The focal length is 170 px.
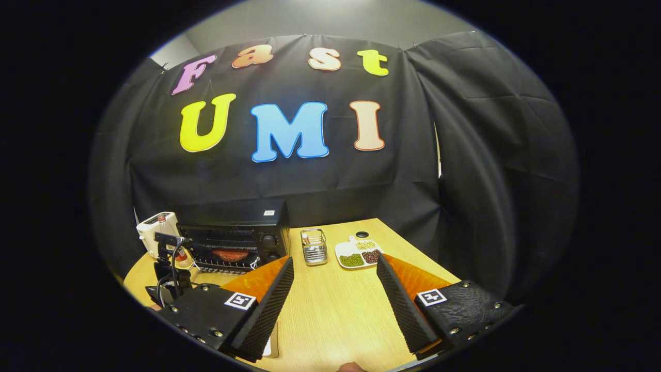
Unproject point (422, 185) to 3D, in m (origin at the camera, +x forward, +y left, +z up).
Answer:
(0.814, -0.495, 0.025)

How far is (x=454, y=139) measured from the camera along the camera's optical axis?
666 millimetres

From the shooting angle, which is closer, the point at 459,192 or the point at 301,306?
the point at 301,306

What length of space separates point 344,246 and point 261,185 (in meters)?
0.450

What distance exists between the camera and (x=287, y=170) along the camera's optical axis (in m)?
0.693

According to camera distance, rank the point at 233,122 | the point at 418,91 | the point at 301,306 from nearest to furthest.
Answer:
the point at 301,306
the point at 233,122
the point at 418,91

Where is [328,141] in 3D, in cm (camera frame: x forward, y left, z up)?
(71.1, 1.8, 24.5)

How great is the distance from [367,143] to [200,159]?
0.808 metres

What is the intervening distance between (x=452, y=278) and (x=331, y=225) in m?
0.567

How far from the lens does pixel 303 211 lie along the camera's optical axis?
0.737 m

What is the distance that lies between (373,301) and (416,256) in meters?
0.234

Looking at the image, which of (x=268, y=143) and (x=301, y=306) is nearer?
(x=301, y=306)

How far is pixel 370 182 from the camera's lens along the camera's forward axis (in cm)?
78.2

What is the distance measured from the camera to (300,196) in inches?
28.46

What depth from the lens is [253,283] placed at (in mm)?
86

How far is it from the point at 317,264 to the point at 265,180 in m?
0.452

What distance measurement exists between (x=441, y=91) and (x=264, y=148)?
103.5cm

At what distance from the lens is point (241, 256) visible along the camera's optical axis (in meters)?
0.391

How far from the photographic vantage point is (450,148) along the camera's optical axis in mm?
701

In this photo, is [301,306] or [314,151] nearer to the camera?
[301,306]

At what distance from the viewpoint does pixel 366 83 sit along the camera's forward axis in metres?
0.700

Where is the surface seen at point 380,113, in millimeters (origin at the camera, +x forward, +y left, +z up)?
(741, -251, 445)

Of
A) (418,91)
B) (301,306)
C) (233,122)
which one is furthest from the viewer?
(418,91)
